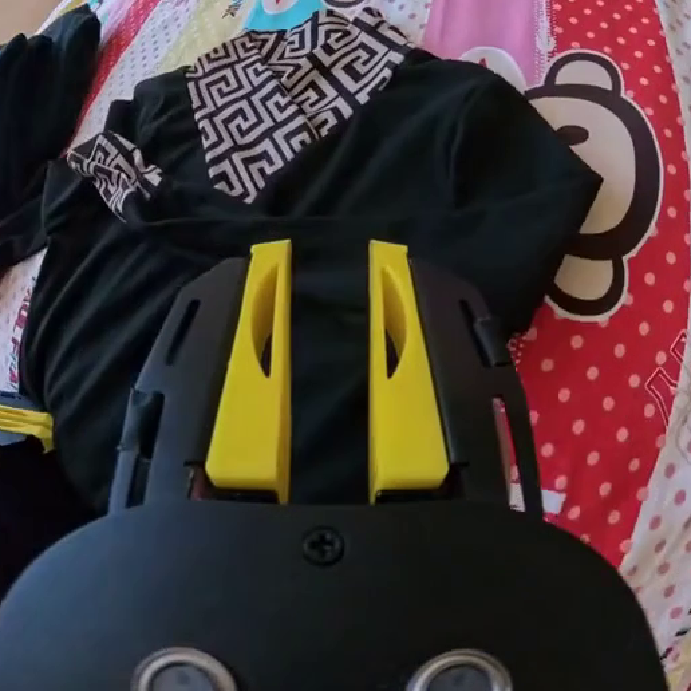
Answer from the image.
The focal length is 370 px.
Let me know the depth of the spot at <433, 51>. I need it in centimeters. 25
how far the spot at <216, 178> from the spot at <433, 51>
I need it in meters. 0.22
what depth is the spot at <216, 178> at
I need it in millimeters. 271
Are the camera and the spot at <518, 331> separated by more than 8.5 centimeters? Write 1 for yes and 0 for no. 1
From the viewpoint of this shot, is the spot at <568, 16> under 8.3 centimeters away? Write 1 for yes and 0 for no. 0
